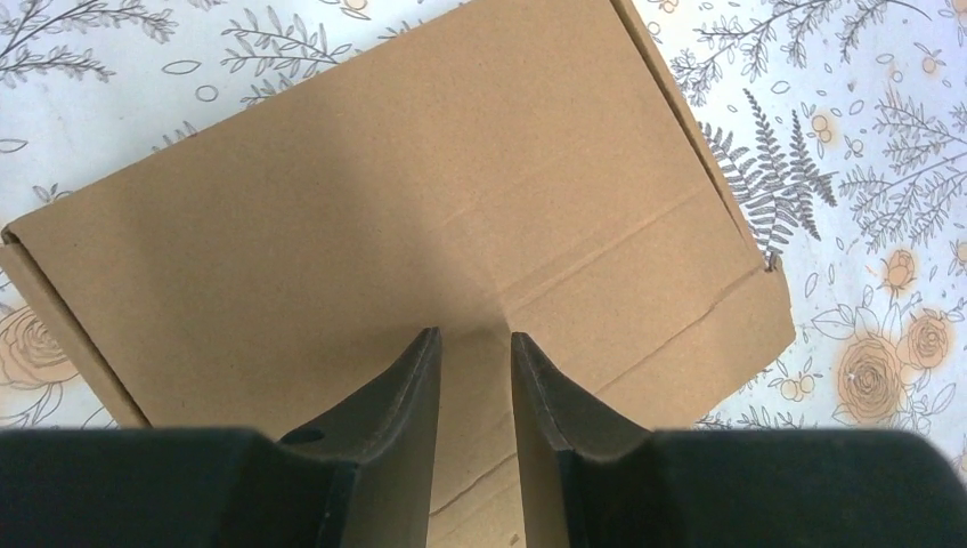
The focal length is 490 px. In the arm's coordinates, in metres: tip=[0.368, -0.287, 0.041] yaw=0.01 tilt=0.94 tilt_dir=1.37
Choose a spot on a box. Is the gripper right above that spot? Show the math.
Box: pixel (474, 188)
Spot straight below the gripper: (474, 339)
Error right in the picture ≈ -0.001 m
Error up in the picture ≈ 0.048 m
Picture right, in the arm's axes = (cos(yaw), sin(yaw)) = (cos(0.01), sin(0.01)) = (1.000, 0.010)
Picture up, in the arm's axes = (-sin(yaw), cos(yaw)) = (-0.010, 1.000)
Move = error right · picture right + error up · picture up = -0.001 · (1.000, 0.010) + 0.048 · (-0.010, 1.000) = (-0.001, 0.048) m
Goal = tip + move = (0.368, -0.287) + (-0.001, 0.048) = (0.367, -0.239) m
Distance to move = √((-0.001)² + 0.048²) = 0.048 m
Lined up (within 0.02 m)? 0.048 ≥ 0.02, so no
